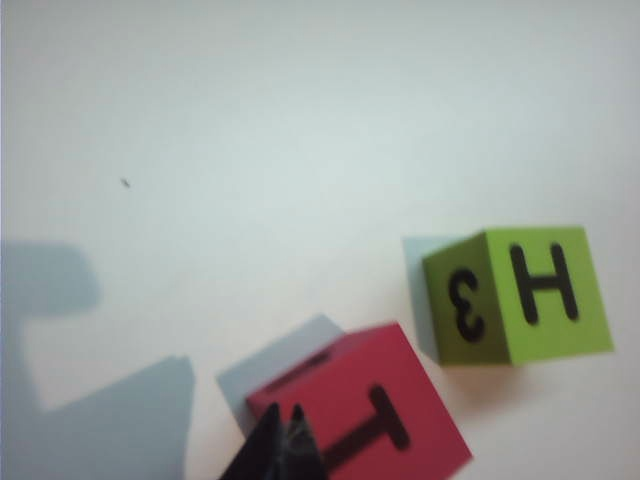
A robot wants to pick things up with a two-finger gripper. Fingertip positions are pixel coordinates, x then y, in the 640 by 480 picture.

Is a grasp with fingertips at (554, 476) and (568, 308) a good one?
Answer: No

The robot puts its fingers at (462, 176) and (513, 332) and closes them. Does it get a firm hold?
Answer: No

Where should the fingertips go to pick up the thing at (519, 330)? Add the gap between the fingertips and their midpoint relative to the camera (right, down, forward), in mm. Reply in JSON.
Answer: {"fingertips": [[488, 212], [518, 398]], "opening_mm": 84, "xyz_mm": [79, 27, 206]}

